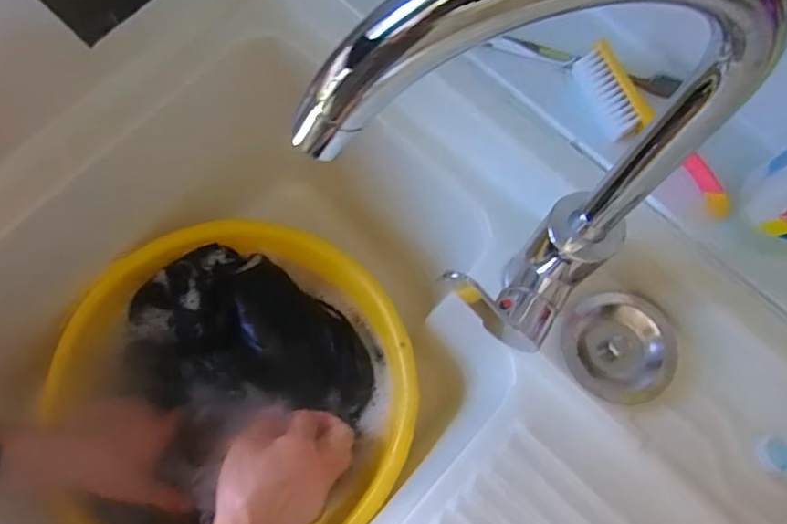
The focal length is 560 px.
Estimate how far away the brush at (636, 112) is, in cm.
41.4
